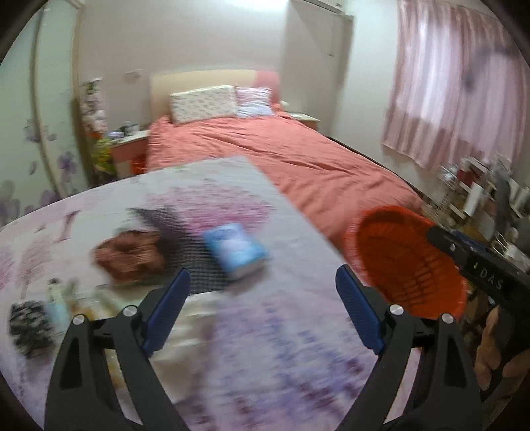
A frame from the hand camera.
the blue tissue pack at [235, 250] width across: 0.050 m.
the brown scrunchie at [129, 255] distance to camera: 0.168 m.
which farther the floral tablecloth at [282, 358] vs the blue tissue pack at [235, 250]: The blue tissue pack.
